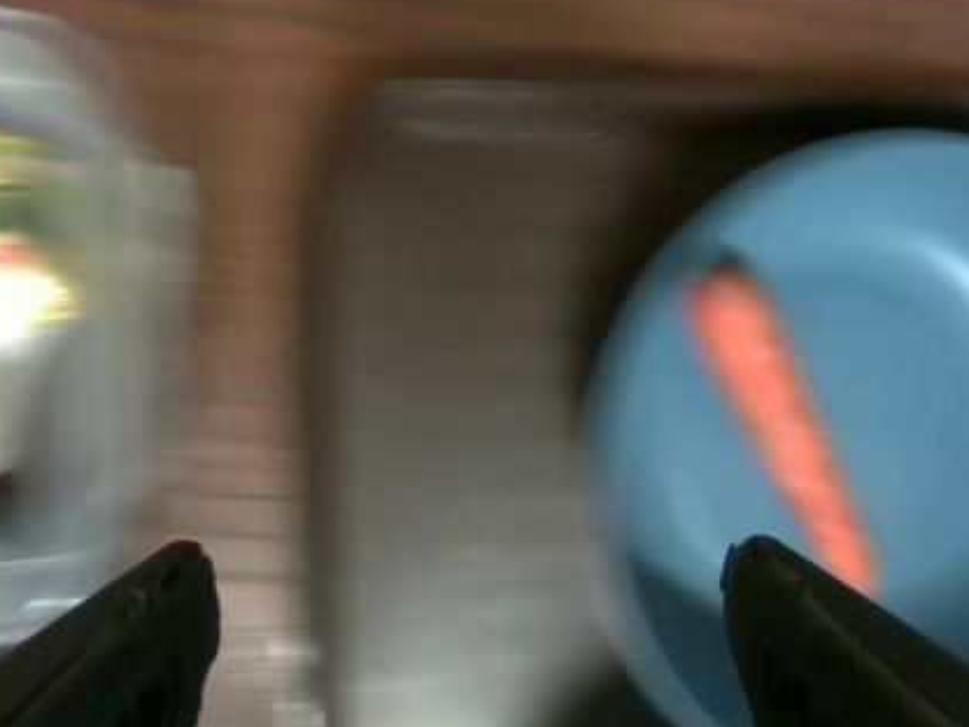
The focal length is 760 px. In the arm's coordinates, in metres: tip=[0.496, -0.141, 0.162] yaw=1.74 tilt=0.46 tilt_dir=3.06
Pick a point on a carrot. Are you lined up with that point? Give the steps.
Carrot: at (734, 329)
Going straight down, the gripper lands at: (400, 404)
Gap right in the picture ≈ 0.109 m
Gap up in the picture ≈ 0.028 m
Picture right, in the arm's axes = (cos(yaw), sin(yaw)) = (cos(1.74), sin(1.74)) = (-0.168, 0.986)
Picture up, in the arm's axes = (-sin(yaw), cos(yaw)) = (-0.986, -0.168)
Move = gap right * picture right + gap up * picture up = 0.109 * (-0.168, 0.986) + 0.028 * (-0.986, -0.168) = (-0.046, 0.103) m
New position = tip + move = (0.496, -0.141) + (-0.046, 0.103) = (0.450, -0.038) m
Length of the move = sqrt((-0.046)^2 + 0.103^2) = 0.113 m
Lined up (within 0.02 m)? 0.113 >= 0.02, so no
